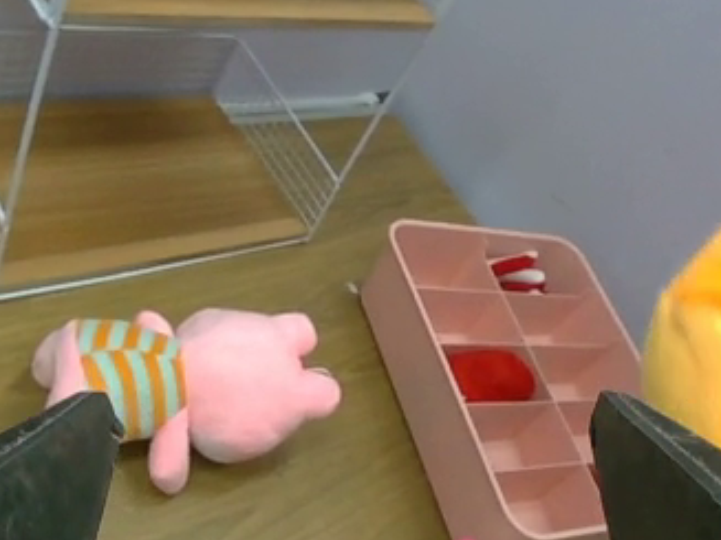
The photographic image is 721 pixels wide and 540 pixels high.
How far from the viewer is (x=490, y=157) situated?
1.00 meters

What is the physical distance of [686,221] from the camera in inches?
33.17

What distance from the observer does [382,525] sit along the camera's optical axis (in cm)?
64.9

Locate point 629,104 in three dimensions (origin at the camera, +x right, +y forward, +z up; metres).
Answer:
(0.271, 0.868, 0.166)

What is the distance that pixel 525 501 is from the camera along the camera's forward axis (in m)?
0.71

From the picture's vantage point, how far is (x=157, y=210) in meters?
0.74

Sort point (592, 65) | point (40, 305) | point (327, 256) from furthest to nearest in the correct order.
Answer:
point (592, 65), point (327, 256), point (40, 305)

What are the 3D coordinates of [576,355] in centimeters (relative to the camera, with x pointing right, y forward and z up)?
(20.9, 82.5, -8.3)

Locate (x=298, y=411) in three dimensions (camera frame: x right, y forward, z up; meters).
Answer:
(-0.042, 0.596, -0.098)

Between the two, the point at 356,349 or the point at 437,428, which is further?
the point at 356,349

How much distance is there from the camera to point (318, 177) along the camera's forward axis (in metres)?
0.90

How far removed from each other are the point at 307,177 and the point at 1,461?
0.79 meters

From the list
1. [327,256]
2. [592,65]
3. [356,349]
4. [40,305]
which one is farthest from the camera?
[592,65]

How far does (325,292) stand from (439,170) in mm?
331

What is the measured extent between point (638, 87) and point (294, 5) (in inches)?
16.60

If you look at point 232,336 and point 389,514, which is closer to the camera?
point 232,336

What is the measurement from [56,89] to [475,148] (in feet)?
1.55

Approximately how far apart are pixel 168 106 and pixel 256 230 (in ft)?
0.53

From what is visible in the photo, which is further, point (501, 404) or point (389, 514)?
point (501, 404)

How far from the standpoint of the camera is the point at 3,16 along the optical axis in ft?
2.26

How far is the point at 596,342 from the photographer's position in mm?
831

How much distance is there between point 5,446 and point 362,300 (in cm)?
68.0

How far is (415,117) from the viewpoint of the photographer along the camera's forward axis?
1080 mm
